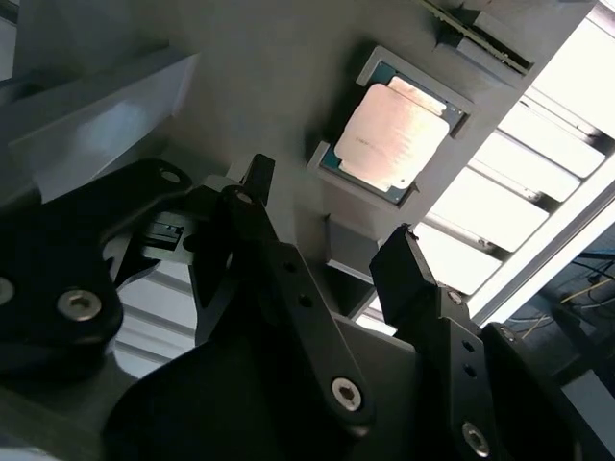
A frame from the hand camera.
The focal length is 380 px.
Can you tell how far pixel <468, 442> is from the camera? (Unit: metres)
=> It's 0.064 m away.
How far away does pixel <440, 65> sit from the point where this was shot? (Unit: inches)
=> 6.8 in or so.
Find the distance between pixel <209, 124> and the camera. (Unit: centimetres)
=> 18.9 cm.
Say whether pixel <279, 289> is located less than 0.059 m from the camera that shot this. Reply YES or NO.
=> NO
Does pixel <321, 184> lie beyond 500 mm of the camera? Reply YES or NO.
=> NO
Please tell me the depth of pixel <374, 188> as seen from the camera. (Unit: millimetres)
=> 193 mm or so.
